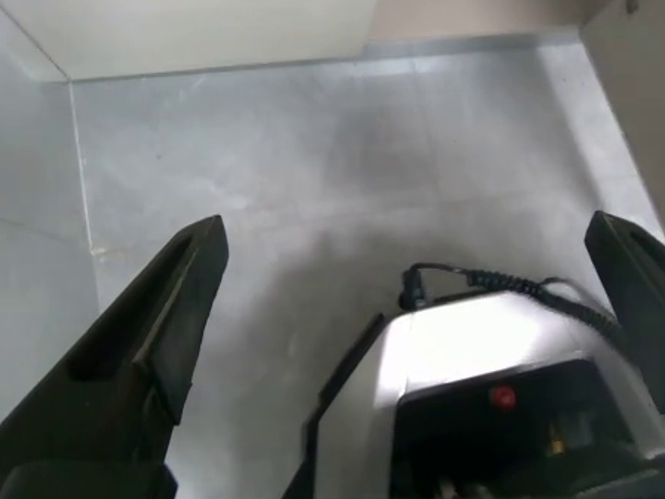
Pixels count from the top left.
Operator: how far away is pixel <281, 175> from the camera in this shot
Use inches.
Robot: 30.7 in.
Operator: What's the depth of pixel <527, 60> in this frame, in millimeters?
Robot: 850 mm.
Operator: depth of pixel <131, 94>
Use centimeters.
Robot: 75.2 cm.
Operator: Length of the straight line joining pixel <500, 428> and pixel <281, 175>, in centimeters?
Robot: 48.5 cm.
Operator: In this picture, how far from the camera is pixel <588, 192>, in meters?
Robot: 0.848 m.
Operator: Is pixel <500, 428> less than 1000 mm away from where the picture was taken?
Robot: Yes.
